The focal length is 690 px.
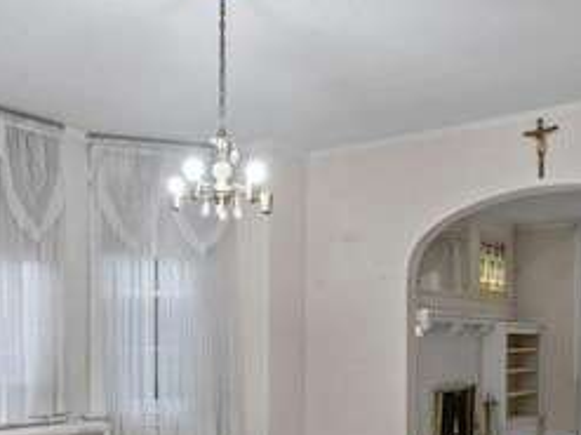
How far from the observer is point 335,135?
18.0 ft

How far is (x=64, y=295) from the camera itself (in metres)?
4.93

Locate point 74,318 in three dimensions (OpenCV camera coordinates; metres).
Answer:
(-1.61, 0.76, 5.01)

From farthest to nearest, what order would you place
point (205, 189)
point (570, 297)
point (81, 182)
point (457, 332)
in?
point (570, 297), point (457, 332), point (81, 182), point (205, 189)

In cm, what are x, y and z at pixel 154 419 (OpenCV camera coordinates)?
(-105, 156, 510)

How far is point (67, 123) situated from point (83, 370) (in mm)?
1803

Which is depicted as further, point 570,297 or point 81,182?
point 570,297

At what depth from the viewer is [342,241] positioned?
18.8 ft

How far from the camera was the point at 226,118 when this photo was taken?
5.04m

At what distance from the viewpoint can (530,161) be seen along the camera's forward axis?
4898 millimetres

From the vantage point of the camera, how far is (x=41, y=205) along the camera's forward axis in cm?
485

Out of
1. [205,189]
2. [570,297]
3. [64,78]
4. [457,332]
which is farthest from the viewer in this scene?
[570,297]

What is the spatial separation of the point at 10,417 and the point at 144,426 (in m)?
1.02

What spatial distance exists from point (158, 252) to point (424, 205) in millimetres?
2058

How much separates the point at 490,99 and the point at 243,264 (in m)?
2.21

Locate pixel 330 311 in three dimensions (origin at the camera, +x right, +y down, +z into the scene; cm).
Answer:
(32, 80, 570)

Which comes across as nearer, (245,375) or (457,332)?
(245,375)

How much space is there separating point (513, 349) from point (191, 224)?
519 centimetres

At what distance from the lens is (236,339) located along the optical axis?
5462mm

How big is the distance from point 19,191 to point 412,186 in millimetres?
2858

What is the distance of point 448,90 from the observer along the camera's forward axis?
4.51 metres

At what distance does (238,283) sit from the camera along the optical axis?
5.61 m

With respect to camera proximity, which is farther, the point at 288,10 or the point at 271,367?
the point at 271,367
